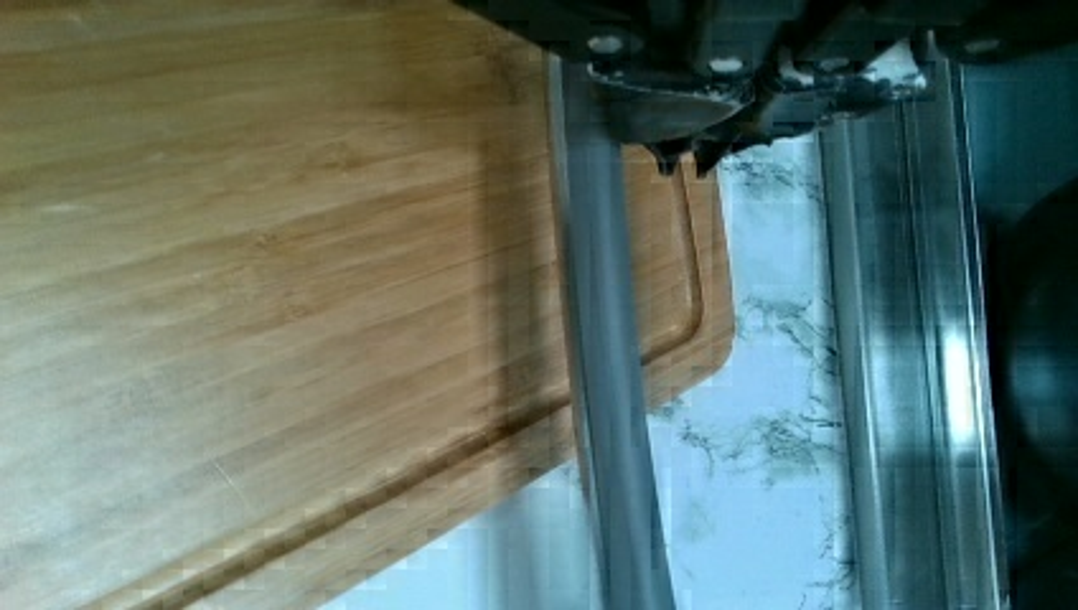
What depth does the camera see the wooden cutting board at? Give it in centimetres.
17.6 centimetres.
